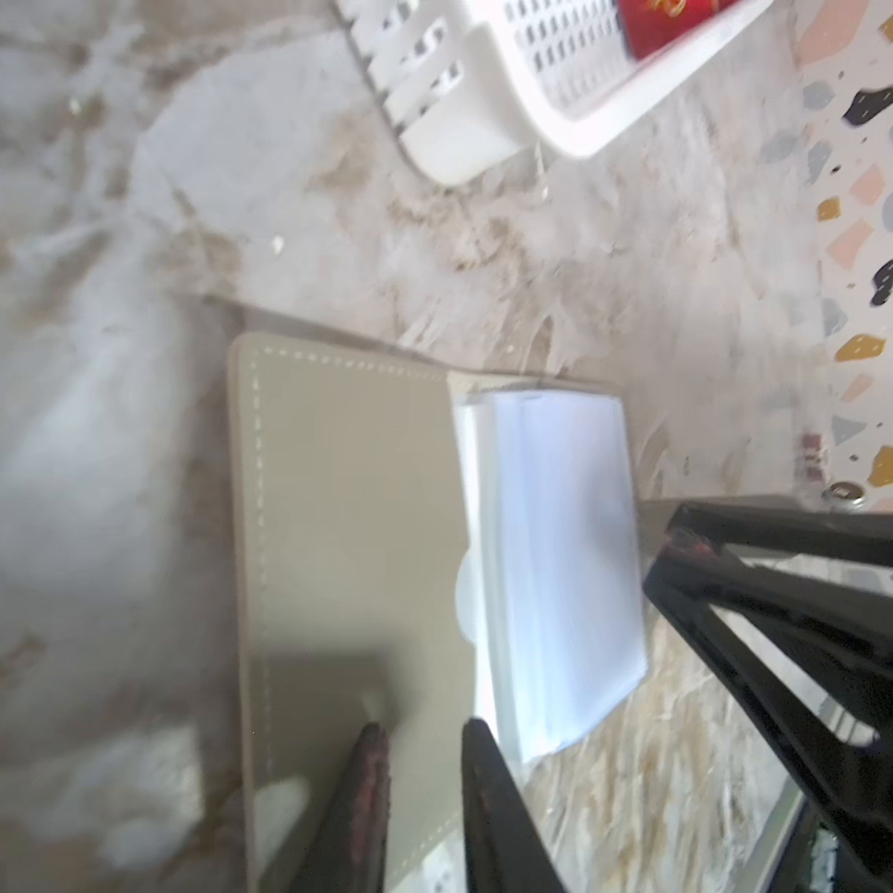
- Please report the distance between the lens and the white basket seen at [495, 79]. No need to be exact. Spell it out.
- nine centimetres
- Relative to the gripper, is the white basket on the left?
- no
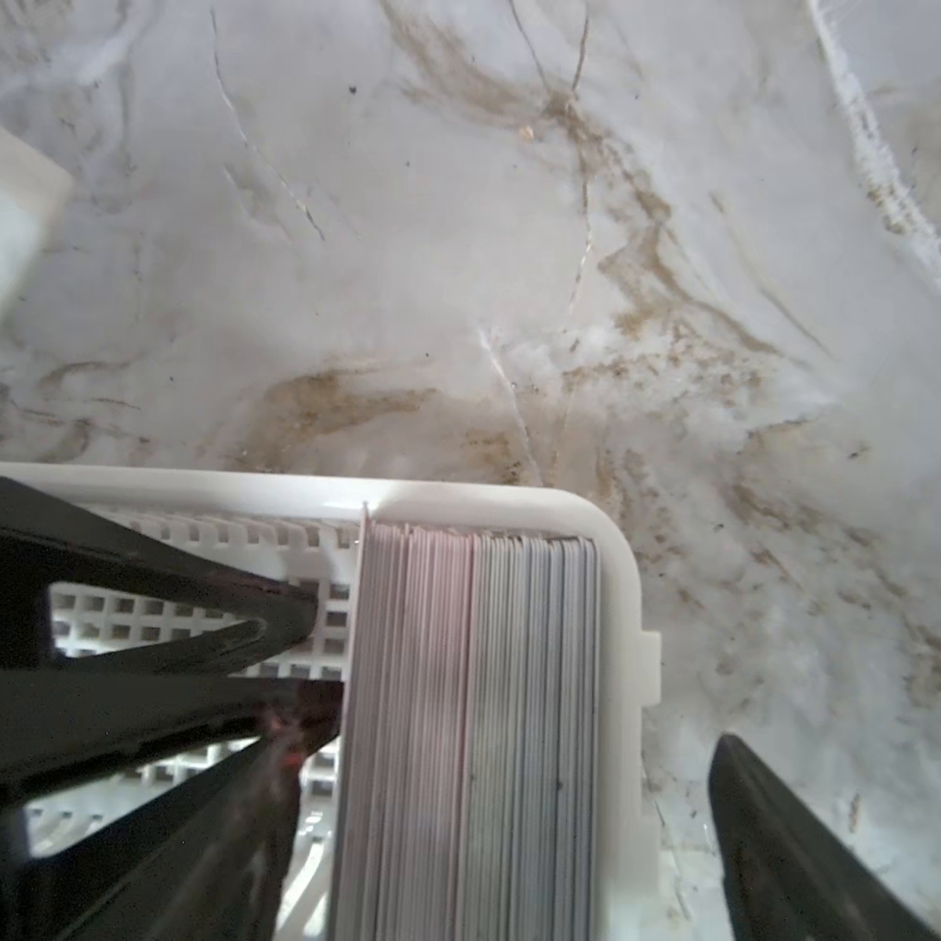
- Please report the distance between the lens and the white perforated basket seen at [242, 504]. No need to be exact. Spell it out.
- thirteen centimetres
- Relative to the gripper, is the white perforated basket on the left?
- yes
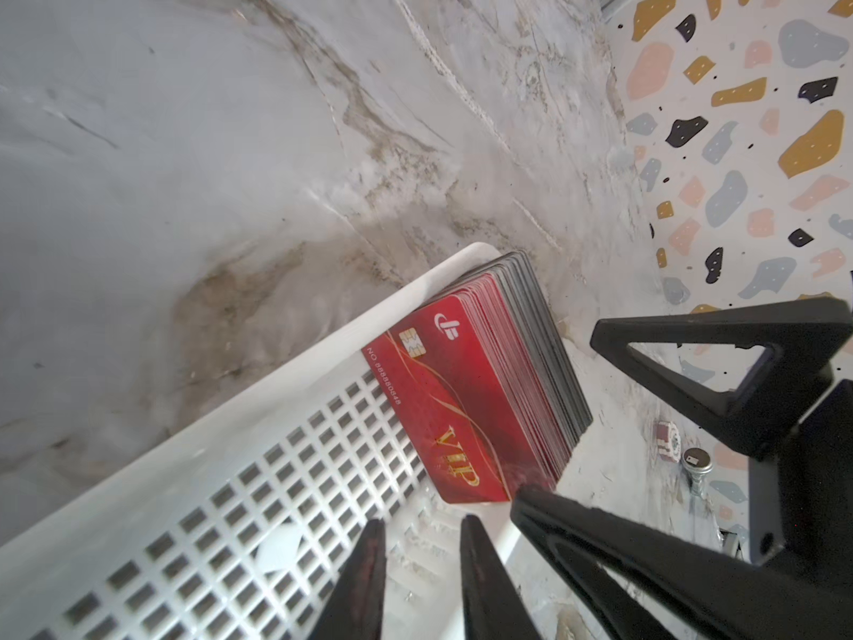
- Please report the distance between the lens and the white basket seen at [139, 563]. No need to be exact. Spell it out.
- ten centimetres
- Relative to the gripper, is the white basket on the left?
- yes
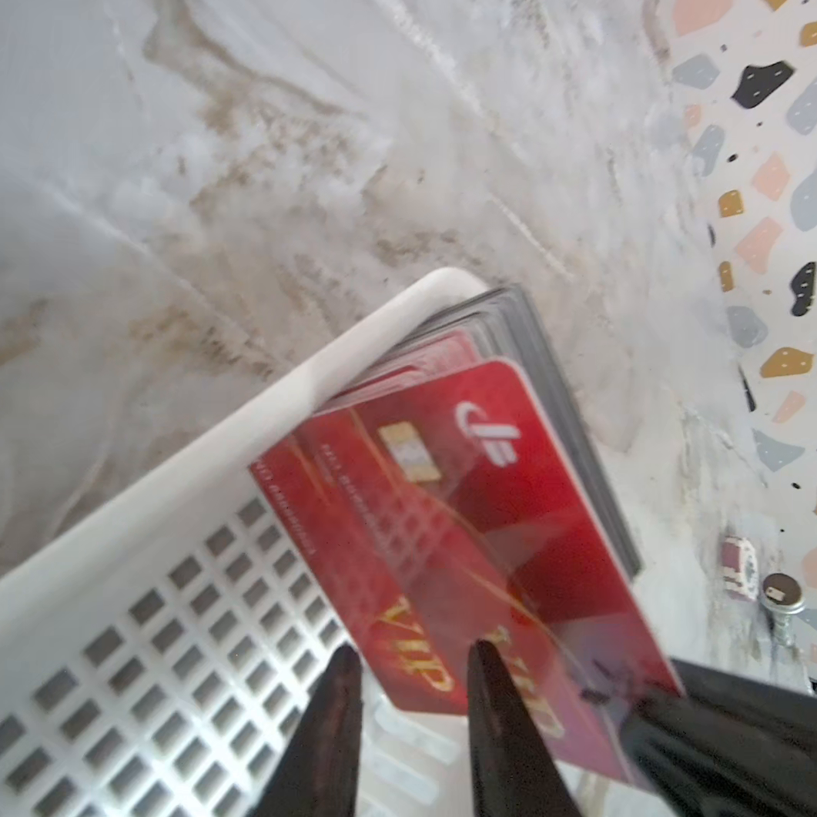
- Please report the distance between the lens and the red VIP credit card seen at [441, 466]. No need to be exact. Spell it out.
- nine centimetres
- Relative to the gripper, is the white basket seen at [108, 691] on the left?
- yes
